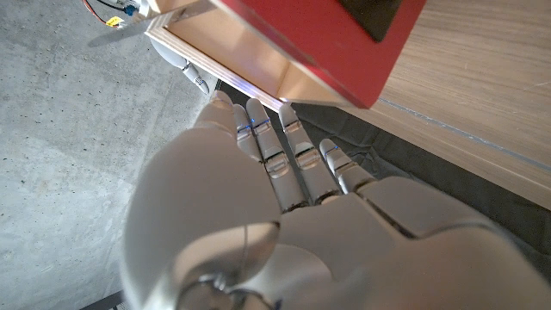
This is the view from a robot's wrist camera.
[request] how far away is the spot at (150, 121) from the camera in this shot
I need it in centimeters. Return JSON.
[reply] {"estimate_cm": 91.9}
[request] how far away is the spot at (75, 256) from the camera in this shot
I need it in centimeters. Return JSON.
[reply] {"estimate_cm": 97.2}
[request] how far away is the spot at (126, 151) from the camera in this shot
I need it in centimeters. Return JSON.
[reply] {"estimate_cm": 90.6}
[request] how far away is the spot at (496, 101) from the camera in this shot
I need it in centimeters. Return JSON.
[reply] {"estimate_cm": 18.8}
